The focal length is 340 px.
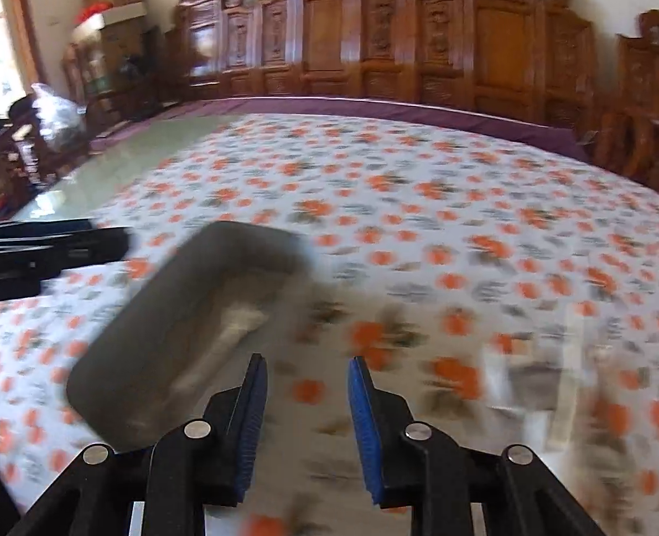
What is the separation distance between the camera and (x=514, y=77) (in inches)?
37.07

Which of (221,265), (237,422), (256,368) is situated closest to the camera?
(237,422)

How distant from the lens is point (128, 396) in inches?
8.81

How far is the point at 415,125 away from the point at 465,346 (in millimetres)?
506

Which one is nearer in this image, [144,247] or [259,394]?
[259,394]

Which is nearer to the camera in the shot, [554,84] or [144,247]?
[144,247]

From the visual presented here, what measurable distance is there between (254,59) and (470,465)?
169.6 cm

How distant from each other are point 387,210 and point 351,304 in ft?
0.498

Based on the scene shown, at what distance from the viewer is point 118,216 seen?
45.0 cm

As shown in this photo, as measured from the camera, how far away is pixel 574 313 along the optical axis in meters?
0.256

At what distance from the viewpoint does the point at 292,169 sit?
49.3 cm

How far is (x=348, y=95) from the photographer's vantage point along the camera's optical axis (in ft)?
4.161

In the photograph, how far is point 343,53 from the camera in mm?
1185

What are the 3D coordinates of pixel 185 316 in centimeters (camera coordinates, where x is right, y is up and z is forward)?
(-13.0, -4.3, 28.6)

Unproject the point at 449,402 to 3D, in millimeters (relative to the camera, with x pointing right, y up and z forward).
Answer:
(84, -91, 212)

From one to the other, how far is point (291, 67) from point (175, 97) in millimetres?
821

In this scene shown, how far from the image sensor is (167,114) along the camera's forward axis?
142.3 cm

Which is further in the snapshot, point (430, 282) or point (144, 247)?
point (144, 247)

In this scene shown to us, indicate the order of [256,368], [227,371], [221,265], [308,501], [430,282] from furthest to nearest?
[221,265]
[430,282]
[227,371]
[308,501]
[256,368]

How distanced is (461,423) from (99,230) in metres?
0.248

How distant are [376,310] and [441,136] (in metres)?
0.438

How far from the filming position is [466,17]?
913 millimetres

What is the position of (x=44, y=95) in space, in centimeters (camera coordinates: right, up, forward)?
(-161.4, 103.4, 125.3)
